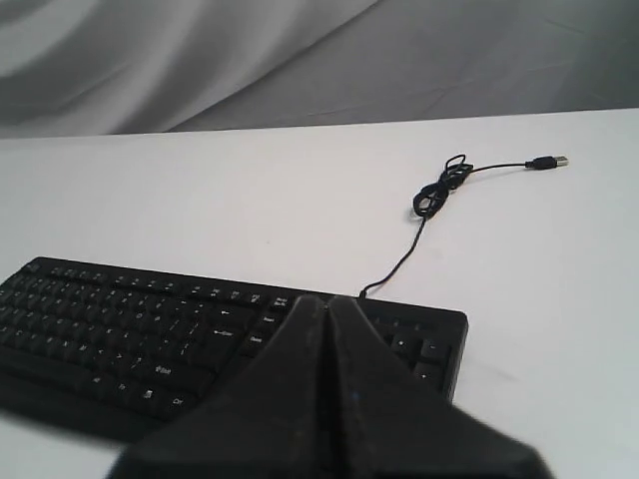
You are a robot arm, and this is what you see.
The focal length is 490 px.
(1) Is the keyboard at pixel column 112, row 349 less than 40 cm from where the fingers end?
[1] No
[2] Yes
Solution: 2
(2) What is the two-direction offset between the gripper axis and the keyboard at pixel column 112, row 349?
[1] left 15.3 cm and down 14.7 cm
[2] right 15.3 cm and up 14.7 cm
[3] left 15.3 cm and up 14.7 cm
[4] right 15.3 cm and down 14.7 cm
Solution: 1
